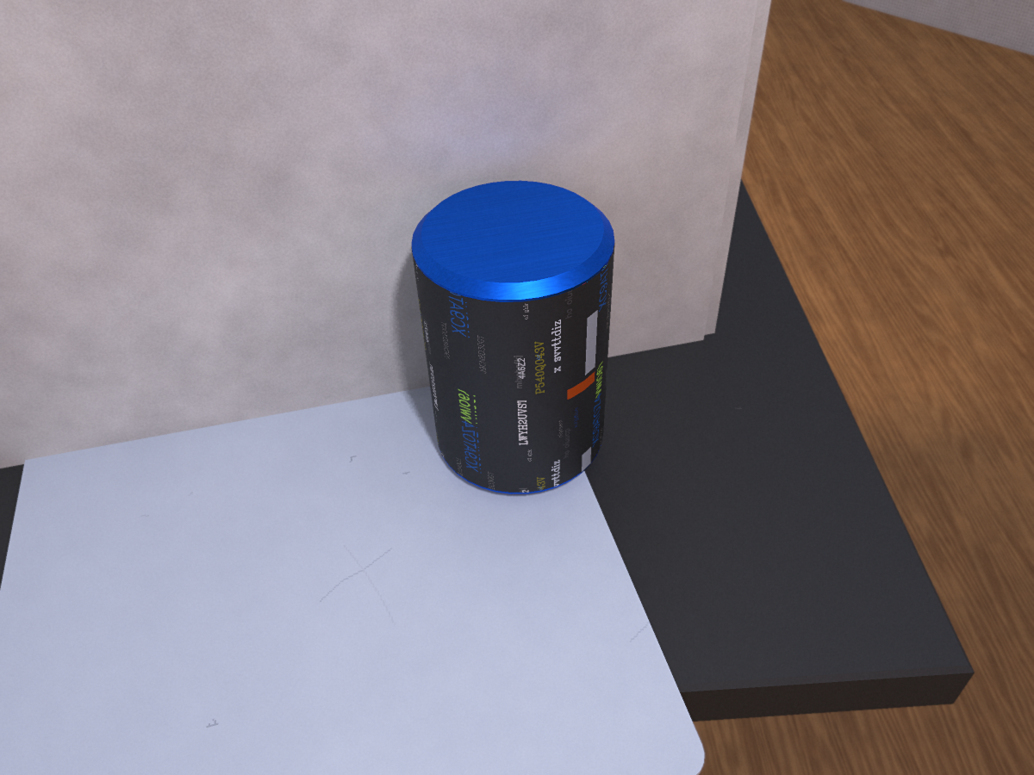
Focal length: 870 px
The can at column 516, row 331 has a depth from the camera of 30.0 centimetres.
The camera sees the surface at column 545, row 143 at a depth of 34.2 centimetres.
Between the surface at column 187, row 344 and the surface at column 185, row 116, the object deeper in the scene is the surface at column 187, row 344.
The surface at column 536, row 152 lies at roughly 34.4 centimetres from the camera.
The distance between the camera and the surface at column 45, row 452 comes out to 38.7 centimetres.
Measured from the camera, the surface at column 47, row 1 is 26.9 centimetres away.
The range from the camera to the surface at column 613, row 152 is 35.2 centimetres.
